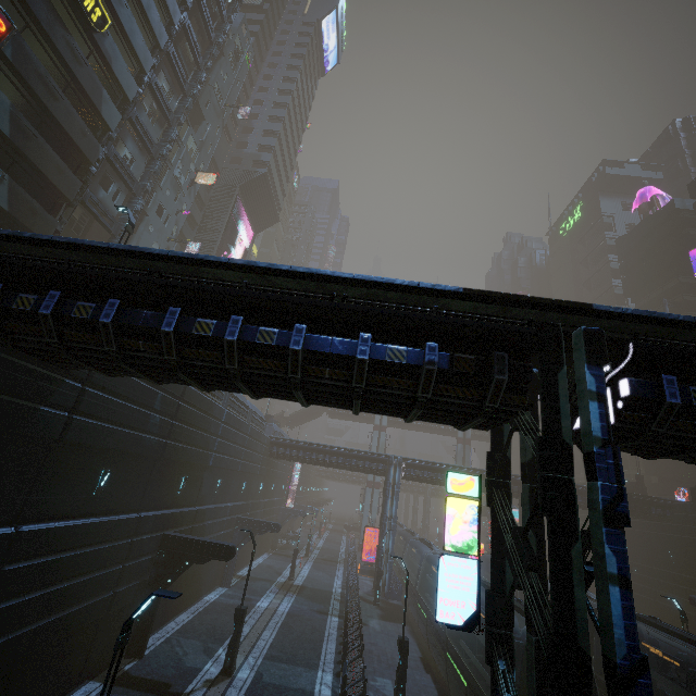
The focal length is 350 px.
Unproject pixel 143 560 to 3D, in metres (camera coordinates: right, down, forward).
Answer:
(-9.27, 9.62, 15.74)

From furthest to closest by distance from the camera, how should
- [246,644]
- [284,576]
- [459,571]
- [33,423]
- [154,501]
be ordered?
1. [284,576]
2. [246,644]
3. [154,501]
4. [33,423]
5. [459,571]

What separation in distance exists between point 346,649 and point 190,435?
1341 centimetres

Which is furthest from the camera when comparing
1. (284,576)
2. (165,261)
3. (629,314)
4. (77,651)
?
(284,576)

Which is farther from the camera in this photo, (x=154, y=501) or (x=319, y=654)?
(x=319, y=654)

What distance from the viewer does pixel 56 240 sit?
7.28m

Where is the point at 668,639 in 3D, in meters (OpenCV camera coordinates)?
(29.28, 26.69, 31.81)

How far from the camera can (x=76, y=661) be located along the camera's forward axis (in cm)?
1277

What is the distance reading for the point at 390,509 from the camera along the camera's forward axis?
116 feet

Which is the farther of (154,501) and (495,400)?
(154,501)

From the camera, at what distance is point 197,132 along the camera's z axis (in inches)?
1489

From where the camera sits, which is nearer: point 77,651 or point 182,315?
point 182,315

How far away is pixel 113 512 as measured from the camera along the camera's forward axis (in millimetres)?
13961

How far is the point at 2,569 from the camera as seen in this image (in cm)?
931

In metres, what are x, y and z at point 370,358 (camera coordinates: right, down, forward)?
(0.44, 0.21, 6.93)

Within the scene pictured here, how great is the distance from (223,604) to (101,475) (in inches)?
647

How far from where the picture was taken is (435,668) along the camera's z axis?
842 inches

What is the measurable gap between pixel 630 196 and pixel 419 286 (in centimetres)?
9942

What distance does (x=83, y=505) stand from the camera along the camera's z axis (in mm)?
12023

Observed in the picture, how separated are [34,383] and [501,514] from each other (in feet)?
40.6

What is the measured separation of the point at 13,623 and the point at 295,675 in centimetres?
1203

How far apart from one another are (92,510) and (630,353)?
16756 millimetres

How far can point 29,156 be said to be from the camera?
17.7m
